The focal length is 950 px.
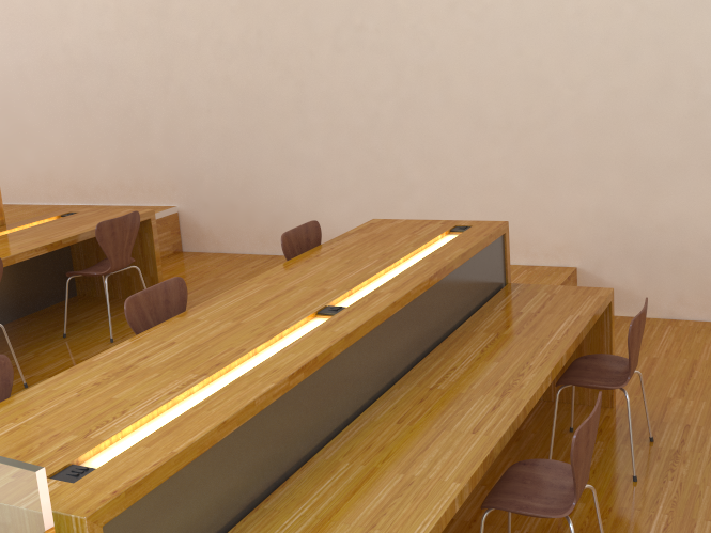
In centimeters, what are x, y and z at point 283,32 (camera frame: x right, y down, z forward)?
(-51, -167, 672)

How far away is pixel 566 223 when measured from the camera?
619cm

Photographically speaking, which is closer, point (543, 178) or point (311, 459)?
point (311, 459)

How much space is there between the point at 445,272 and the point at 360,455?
1.24 m

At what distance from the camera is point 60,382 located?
2975mm

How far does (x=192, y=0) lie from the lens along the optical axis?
698cm

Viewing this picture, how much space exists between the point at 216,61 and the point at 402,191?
5.73 feet

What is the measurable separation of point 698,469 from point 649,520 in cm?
51

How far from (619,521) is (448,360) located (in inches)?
35.0

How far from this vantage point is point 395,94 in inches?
255

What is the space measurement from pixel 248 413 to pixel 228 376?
1.02 feet

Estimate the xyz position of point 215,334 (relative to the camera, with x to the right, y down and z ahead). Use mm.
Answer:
(-497, 243, 3350)

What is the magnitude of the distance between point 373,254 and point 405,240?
29cm

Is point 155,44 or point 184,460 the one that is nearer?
point 184,460

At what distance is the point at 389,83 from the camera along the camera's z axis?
647 cm

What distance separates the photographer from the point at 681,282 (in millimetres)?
5966

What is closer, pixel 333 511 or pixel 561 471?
pixel 333 511

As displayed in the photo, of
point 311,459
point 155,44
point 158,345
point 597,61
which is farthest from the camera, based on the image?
point 155,44

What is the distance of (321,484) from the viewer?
2865mm

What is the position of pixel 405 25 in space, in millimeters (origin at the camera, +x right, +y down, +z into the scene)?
(334, -1613, 6316)

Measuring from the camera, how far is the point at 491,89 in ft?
20.3

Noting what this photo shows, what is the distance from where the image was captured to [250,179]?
282 inches

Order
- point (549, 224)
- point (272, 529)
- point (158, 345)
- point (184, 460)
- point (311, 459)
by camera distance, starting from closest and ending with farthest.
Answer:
point (184, 460) < point (272, 529) < point (311, 459) < point (158, 345) < point (549, 224)
